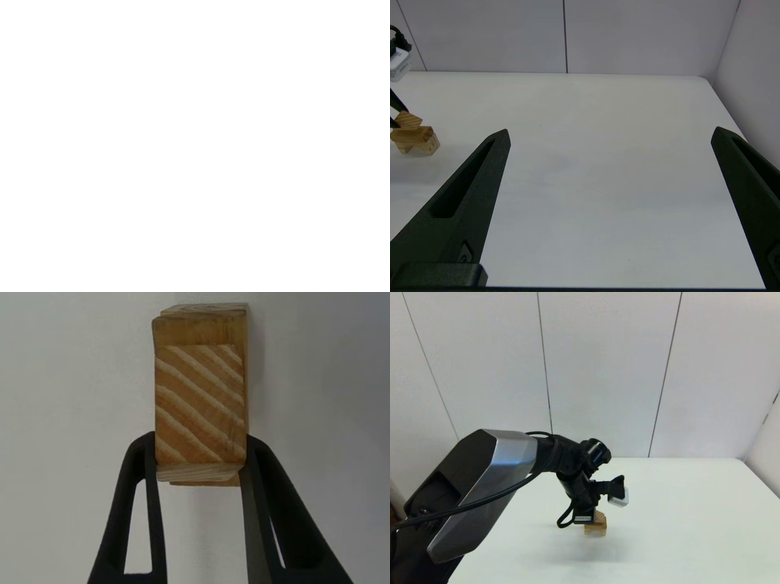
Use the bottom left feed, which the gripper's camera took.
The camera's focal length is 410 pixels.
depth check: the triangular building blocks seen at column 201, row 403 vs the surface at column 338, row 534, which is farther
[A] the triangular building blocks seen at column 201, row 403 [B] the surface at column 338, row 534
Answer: B
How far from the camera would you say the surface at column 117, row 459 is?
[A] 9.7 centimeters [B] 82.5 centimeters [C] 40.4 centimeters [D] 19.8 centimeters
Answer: D
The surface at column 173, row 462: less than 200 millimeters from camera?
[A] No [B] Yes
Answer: B
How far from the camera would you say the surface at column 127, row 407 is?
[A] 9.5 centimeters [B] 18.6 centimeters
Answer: B
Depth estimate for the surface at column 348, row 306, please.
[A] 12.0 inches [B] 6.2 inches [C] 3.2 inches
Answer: B
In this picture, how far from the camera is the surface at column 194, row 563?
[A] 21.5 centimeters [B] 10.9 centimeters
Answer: A
